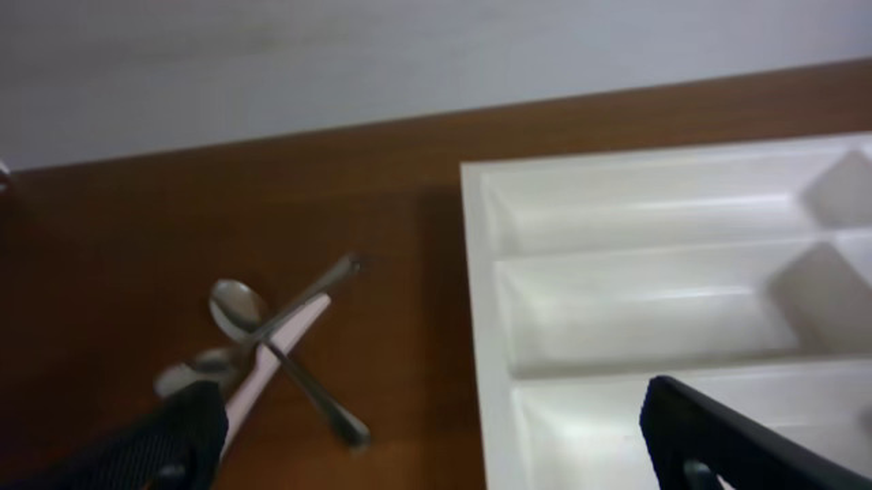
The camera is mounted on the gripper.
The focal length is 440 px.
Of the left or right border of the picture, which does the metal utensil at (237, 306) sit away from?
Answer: Right.
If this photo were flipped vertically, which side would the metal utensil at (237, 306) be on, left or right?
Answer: Left.
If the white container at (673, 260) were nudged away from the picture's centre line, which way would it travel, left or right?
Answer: Right.
